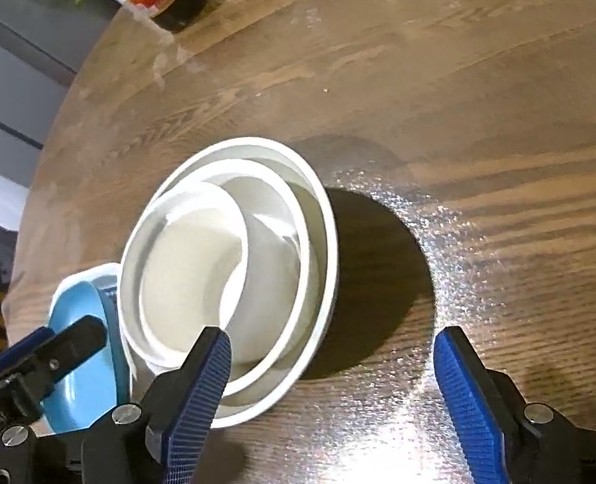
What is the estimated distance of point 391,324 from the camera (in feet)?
0.638

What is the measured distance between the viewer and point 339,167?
239 millimetres

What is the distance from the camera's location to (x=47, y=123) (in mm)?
1272

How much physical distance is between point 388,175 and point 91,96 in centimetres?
49.8

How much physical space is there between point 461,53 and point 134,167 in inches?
12.06

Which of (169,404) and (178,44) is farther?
(178,44)

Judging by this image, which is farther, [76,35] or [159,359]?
[76,35]

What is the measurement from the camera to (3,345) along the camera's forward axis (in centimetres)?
86.5

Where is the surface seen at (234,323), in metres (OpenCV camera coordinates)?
(-0.025, 0.032, 0.155)

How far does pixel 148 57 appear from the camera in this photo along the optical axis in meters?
0.446

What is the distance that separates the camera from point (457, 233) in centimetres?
18.9

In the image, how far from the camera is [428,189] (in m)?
0.204

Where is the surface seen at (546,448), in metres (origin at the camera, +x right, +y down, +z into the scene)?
(0.048, 0.042, 0.062)

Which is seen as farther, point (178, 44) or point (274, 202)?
point (178, 44)

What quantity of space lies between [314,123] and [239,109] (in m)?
0.079

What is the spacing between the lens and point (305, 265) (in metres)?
0.162

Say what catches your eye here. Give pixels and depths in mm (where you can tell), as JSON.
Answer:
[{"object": "white bowls", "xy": [231, 265]}, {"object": "blue plate", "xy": [78, 389], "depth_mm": 302}]

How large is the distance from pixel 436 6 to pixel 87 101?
499 mm
